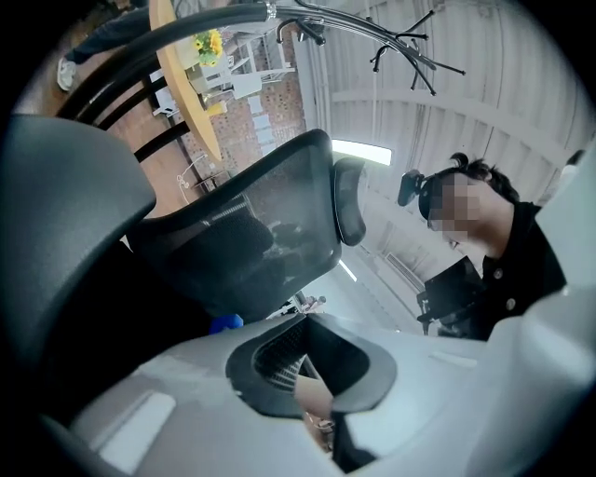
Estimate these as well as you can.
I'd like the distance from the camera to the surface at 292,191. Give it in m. 0.348 m
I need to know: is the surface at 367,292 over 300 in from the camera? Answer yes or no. no
